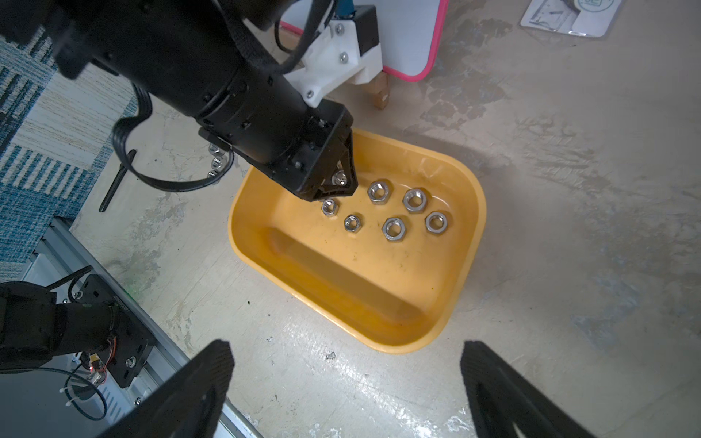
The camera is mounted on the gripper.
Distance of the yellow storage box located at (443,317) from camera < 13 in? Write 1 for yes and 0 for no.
1
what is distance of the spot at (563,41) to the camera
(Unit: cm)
27.1
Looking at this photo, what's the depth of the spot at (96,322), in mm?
352
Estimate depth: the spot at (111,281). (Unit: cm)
42.3
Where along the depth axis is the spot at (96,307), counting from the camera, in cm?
36.2
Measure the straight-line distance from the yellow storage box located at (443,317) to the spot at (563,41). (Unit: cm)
31.2
